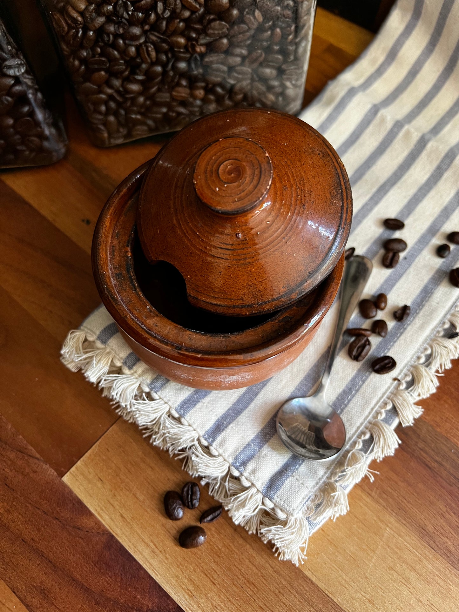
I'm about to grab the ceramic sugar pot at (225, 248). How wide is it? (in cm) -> 11.9 centimetres
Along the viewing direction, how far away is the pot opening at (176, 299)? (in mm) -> 376 millimetres
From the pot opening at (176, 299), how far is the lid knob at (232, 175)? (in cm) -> 9.8 centimetres
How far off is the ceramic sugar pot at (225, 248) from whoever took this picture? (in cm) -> 30.5 centimetres
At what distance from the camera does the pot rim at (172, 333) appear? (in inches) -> 12.4 inches
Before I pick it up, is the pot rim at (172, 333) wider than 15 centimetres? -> No
